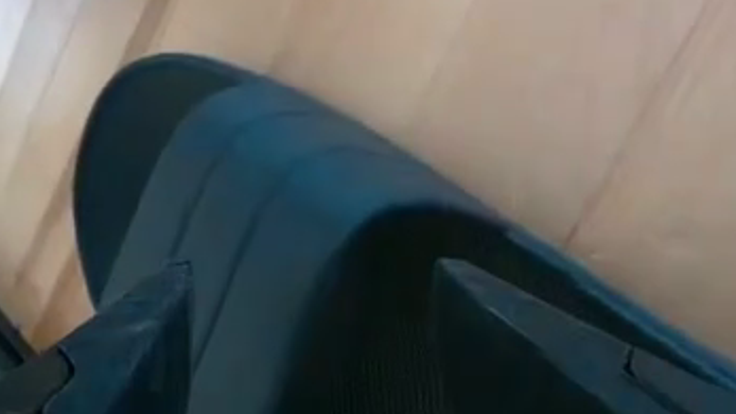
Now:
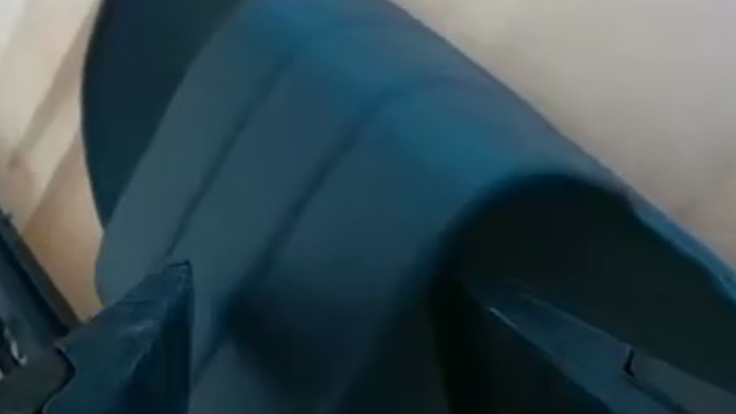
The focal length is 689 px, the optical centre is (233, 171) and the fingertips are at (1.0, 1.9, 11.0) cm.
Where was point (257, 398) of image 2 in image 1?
out of view
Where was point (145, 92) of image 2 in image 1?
[125, 196]
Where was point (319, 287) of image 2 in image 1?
[257, 313]
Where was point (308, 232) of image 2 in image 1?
[245, 274]
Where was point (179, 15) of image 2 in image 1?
[148, 130]
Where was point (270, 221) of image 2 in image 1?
[219, 271]
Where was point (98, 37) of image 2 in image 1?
[83, 154]
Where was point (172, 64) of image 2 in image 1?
[143, 166]
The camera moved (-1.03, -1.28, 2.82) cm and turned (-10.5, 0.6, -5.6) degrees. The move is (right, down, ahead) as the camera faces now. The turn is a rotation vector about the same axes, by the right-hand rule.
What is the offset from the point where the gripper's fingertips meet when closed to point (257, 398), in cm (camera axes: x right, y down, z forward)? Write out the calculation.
In image 1: out of view, so can't triangulate
Estimated depth ≈ 10.1 cm
Right of the camera = (x − centre x) × depth ÷ focal length = (257 − 233) × 10.1 ÷ 689 = 0.4 cm
Down from the camera = (y − centre y) × depth ÷ focal length = (398 − 171) × 10.1 ÷ 689 = 3.3 cm
From the fingertips = (right, down, depth) − fingertips = (0.4, 3.3, 10.1) − (1.0, 1.9, 11.0) = (-0.6, 1.4, -0.9) cm
Between the fingers? maybe
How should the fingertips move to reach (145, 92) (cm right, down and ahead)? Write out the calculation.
In image 1: (125, 196)
Lens distortion: small
Without the rotation = (125, 196) rotated by (10.5, -0.6, 5.6) degrees = (121, 58)
Parallax in y = 58 − 92 = -34 px
Pixels from centre = 58 − 171 = -113 px
Depth = (focal length × move down − pixels from centre × move ahead) ÷ parallax = (689 × (-1.28) − (-113) × 2.82) ÷ (-34) = (-881.92 − (-318.66)) ÷ (-34) = -563.26 ÷ (-34) = 16.6 cm
Right of the camera = (x − centre x) × depth ÷ focal length = (145 − 233) × 16.6 ÷ 689 = -2.1 cm
Down from the camera = (y − centre y) × depth ÷ focal length = (92 − 171) × 16.6 ÷ 689 = -1.9 cm
From the fingertips = (right, down, depth) − fingertips = (-2.1, -1.9, 16.6) − (1.0, 1.9, 11.0) = (-3.1, -3.8, 5.6) cm
Between the fingers? no
